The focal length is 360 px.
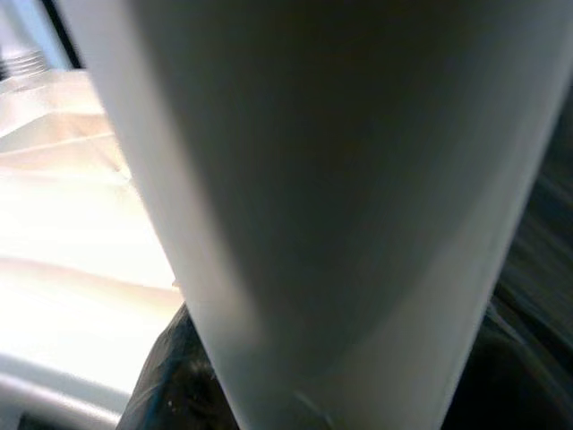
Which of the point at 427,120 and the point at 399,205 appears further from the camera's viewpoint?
the point at 427,120

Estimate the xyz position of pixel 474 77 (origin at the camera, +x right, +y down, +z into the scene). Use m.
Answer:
(0.039, -0.028, 0.076)

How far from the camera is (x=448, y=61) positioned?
6.8cm

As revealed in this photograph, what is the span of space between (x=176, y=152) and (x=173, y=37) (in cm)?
2.3

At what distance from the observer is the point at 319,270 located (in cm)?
5.4

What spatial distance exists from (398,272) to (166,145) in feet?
0.184

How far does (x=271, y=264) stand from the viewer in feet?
0.180

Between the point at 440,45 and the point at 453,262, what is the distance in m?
0.042

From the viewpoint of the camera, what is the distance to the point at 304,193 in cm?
5.1

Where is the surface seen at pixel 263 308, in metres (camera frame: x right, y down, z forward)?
(-0.004, 0.015, 0.058)

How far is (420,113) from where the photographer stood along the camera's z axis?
7.3cm

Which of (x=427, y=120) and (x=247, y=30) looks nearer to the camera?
(x=247, y=30)

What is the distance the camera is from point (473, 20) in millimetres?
64

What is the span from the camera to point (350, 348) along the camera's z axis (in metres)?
0.058

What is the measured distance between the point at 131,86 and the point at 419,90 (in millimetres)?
67

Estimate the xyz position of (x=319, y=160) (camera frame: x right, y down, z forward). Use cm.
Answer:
(0.5, -0.7, 5.2)

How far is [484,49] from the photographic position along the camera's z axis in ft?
0.221

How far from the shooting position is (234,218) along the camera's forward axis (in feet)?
0.197

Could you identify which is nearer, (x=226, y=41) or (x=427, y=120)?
(x=226, y=41)

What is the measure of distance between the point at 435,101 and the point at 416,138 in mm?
14
